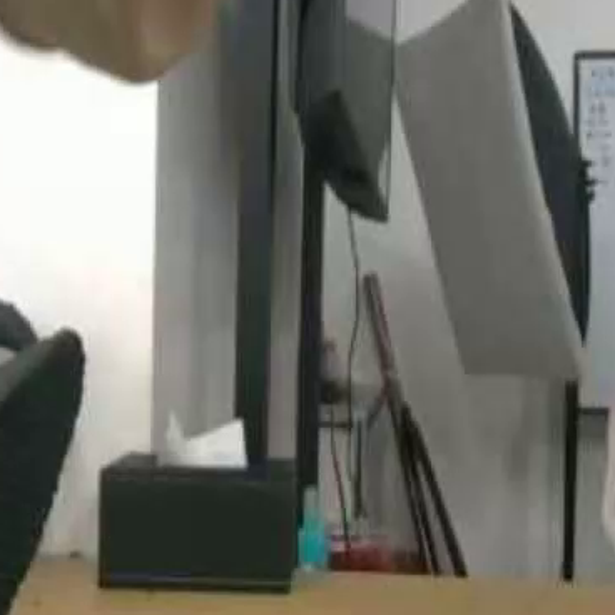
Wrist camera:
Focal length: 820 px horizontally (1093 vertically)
the black tissue box estimated length: 20.2 centimetres
lens-to-black tissue box distance: 84.7 centimetres
